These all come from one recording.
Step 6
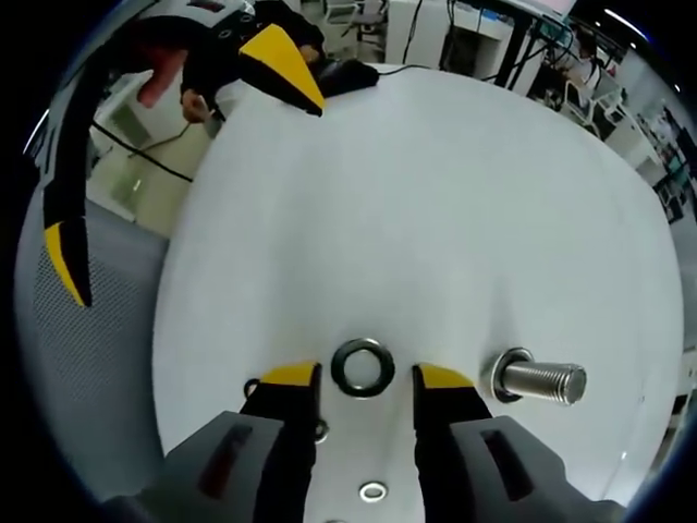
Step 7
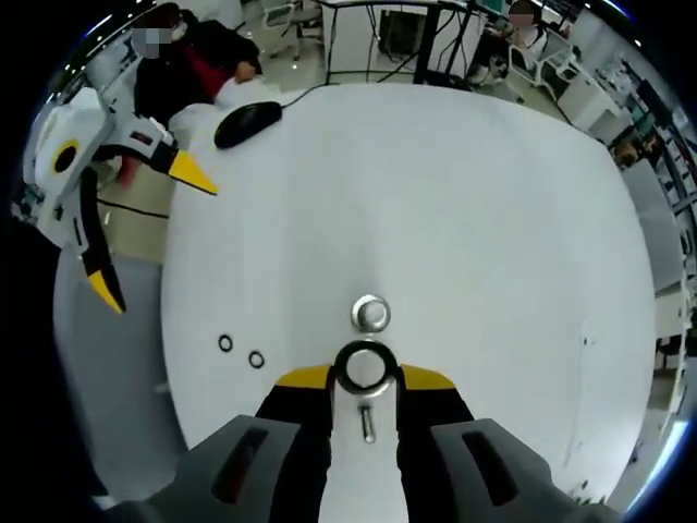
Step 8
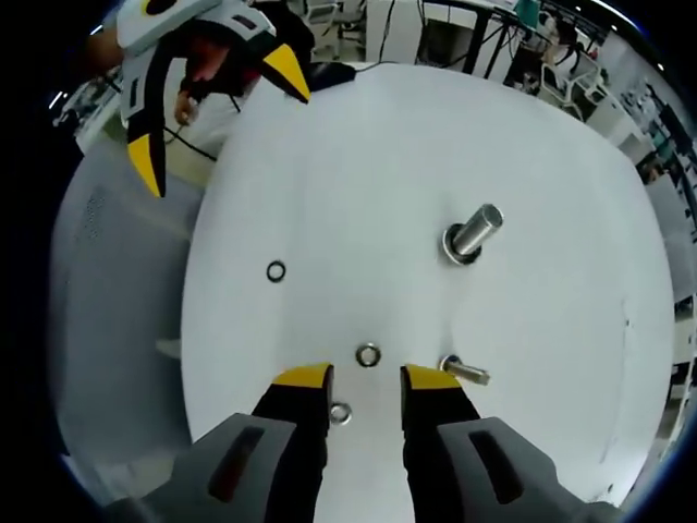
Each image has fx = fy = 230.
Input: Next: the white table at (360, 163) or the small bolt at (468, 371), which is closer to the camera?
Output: Looks like the small bolt.
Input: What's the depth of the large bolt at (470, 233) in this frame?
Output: It's about 14.5 cm away.
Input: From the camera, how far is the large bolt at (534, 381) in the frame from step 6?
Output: The large bolt at (534, 381) in the frame from step 6 sits about 7.5 cm away.
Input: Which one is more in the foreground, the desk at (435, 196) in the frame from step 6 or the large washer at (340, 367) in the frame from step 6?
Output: The closer one is the large washer.
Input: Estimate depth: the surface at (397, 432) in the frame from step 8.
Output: Roughly 14.7 cm.
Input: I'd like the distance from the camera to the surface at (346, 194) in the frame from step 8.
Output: About 20.8 cm.
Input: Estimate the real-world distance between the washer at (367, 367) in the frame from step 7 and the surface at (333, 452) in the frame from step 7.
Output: It's about 10.6 cm.
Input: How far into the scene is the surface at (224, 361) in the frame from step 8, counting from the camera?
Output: Around 16.7 cm.
